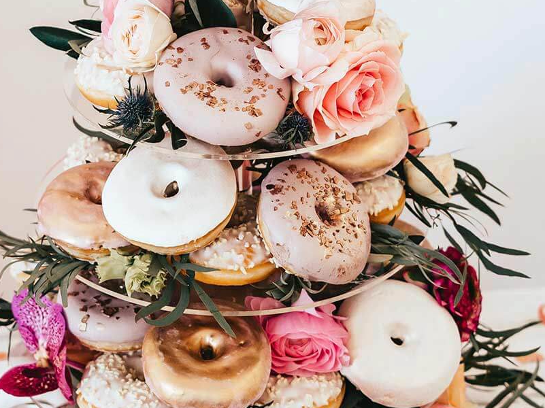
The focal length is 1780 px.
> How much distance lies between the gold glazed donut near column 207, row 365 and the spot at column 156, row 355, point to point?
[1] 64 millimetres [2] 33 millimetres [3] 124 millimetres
[2]
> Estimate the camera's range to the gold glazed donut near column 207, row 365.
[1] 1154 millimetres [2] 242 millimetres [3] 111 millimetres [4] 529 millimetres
[1]
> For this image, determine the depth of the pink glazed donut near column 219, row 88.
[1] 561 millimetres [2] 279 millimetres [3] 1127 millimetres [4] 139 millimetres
[3]
